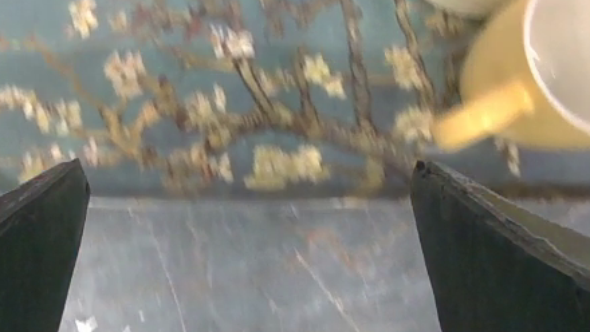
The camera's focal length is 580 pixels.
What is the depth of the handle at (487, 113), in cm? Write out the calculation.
Physical size ≈ 4.2 cm
Edges: (435, 138), (530, 94)
Apparent size = √((530 - 435)² + (138 - 94)²) = 105 px
Depth = focal length × physical size / apparent size = 580 × 4.2 / 105 = 23.2 cm
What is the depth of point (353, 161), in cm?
32.6
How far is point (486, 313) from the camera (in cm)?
10.3
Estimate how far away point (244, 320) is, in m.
0.31
